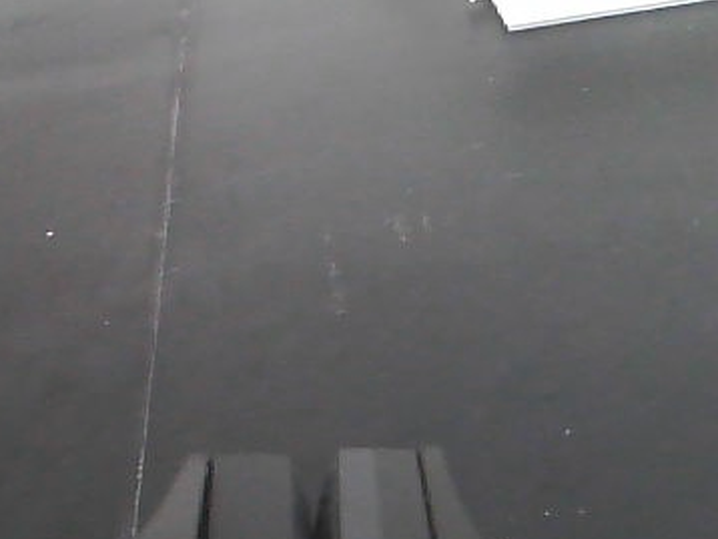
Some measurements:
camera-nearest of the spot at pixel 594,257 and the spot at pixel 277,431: spot at pixel 277,431
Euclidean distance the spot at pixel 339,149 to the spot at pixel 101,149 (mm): 123
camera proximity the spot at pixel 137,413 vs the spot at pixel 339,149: spot at pixel 137,413
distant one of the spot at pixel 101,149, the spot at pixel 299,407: spot at pixel 101,149
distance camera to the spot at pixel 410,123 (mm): 476
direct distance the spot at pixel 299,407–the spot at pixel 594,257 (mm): 129
